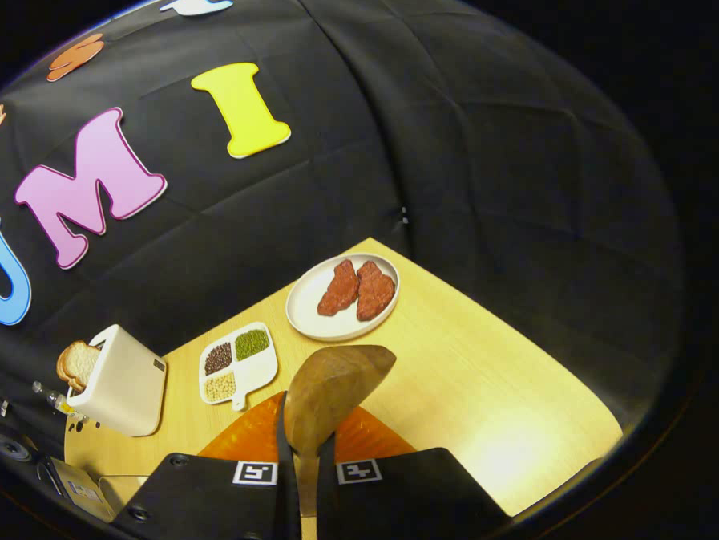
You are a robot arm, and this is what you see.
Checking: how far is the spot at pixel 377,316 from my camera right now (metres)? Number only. 0.361
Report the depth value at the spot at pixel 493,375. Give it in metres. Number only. 0.256
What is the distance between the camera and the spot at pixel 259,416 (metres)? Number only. 0.095
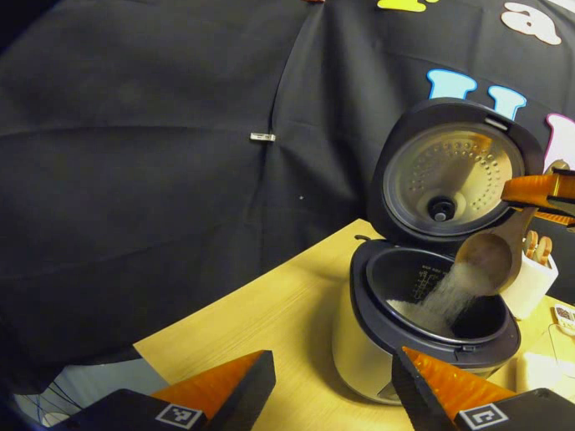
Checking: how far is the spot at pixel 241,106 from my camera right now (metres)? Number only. 0.798
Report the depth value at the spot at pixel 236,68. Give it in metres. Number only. 0.710
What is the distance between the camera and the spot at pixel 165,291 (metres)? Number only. 0.783
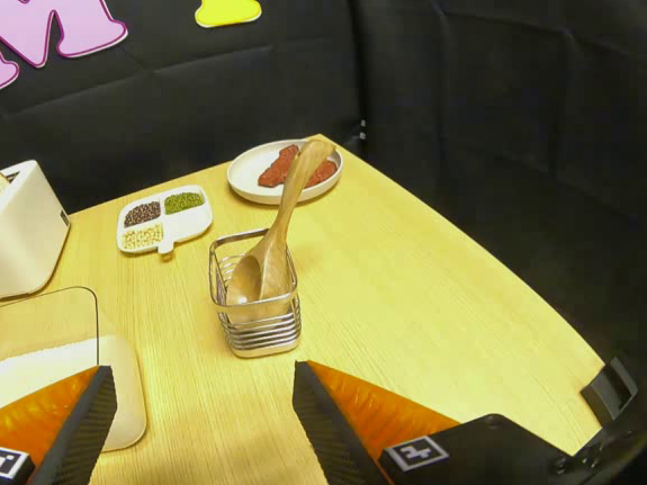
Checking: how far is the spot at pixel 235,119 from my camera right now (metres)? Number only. 0.804
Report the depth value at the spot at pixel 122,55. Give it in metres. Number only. 0.559
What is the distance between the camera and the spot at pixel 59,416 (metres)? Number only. 0.081
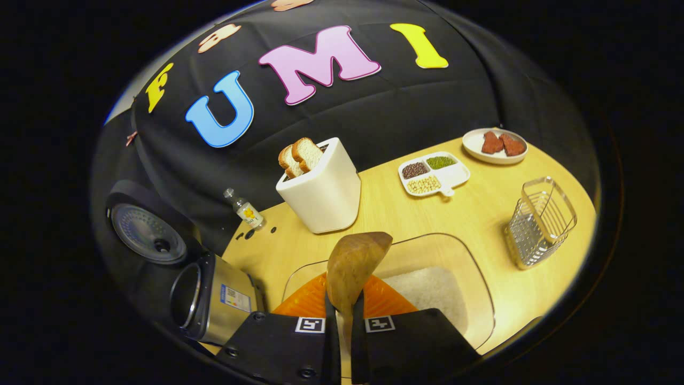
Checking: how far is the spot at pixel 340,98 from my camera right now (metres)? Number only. 0.483
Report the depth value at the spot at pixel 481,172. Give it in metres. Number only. 0.305
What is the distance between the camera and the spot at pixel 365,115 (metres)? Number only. 0.527
